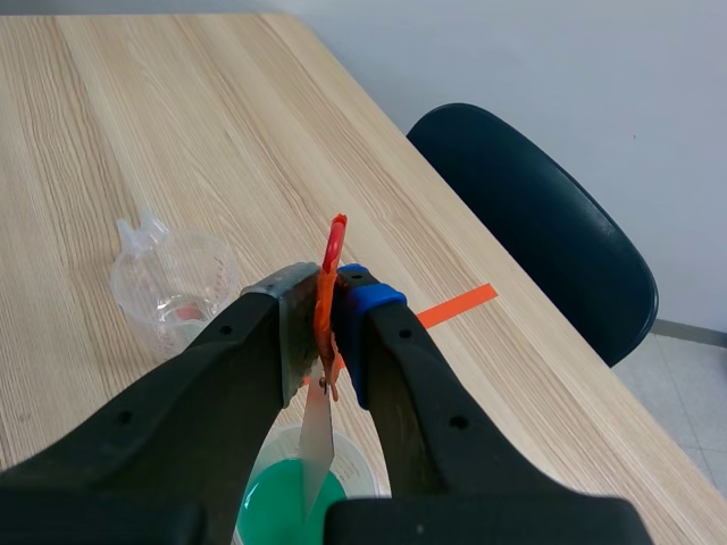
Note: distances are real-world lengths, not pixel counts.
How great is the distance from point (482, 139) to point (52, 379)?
57.8cm

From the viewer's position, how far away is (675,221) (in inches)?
45.71

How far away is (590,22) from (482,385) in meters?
0.72

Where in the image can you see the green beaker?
(285, 504)

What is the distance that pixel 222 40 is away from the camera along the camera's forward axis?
28.38 inches

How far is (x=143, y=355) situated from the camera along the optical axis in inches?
15.49

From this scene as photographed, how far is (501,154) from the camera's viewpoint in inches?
24.66

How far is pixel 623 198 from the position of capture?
1.11 metres

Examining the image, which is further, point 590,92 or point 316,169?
point 590,92

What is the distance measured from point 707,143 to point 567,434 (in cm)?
88.1

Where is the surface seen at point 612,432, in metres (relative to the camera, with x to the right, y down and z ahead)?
(0.258, 0.172, 0.468)

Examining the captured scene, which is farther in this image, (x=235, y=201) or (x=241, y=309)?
(x=235, y=201)

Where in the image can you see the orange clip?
(331, 271)

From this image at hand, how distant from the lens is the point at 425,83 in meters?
0.91

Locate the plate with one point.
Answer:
(316, 444)

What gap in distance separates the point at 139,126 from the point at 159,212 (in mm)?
151

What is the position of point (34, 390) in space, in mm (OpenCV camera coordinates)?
(-272, 97, 355)

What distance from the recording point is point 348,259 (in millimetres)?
517

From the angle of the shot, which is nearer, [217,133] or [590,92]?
[217,133]

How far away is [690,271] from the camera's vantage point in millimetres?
1307
